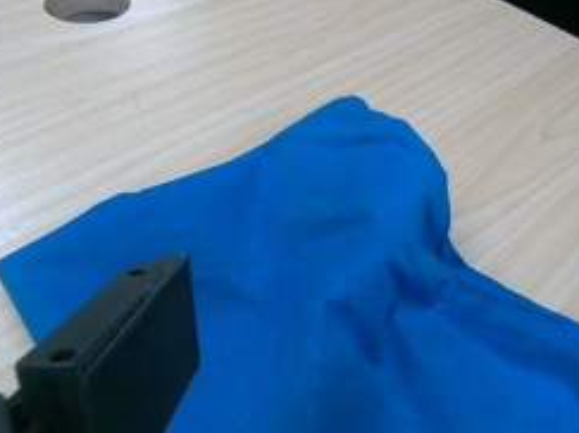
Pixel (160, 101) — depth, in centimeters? Around 28.2 centimeters
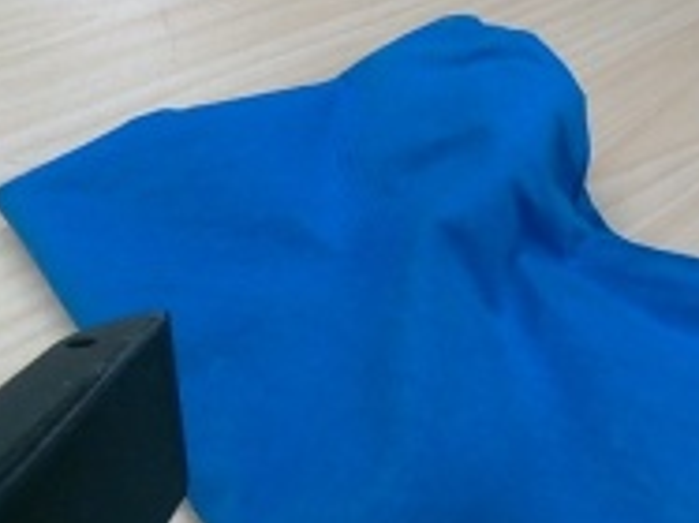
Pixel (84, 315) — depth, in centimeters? Around 20.8 centimeters
